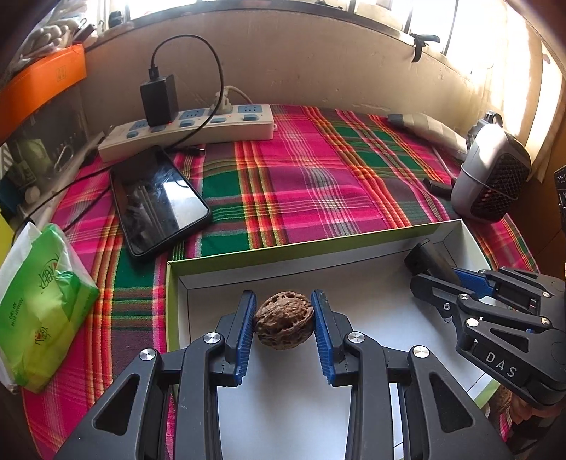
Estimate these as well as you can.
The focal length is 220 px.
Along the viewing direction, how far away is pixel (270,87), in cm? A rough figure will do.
About 34 cm.
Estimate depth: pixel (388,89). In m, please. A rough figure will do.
About 0.36 m.
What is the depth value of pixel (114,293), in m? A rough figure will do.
About 0.12 m.
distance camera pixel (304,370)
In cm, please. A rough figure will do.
About 11 cm.
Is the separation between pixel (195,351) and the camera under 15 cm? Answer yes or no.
Yes.
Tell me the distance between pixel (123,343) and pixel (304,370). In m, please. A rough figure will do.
About 0.12 m.
